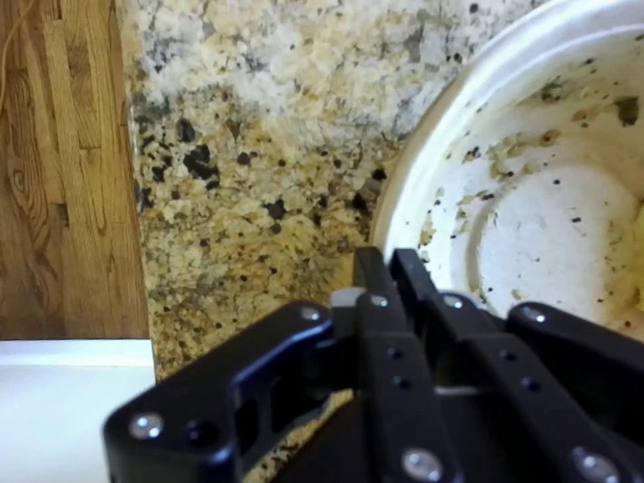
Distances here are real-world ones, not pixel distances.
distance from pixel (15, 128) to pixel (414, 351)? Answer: 4.8 feet.
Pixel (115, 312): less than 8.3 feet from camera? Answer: Yes.
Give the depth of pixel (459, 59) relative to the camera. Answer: 0.8 feet.
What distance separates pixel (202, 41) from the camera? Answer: 0.9 feet.
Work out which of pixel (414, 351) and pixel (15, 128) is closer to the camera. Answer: Pixel (414, 351).
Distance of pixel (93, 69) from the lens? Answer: 4.0 feet.
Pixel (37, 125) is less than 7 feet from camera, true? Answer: Yes.
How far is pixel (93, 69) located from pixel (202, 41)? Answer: 3.7 feet.
